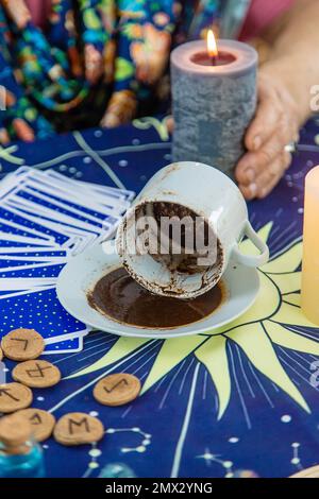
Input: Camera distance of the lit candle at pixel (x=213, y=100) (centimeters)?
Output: 90.0
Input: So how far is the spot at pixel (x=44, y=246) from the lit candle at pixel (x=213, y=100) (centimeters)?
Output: 15.7
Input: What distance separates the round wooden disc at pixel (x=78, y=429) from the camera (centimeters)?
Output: 71.4
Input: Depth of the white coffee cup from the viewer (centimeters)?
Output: 77.1
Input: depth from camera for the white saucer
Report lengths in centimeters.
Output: 83.6
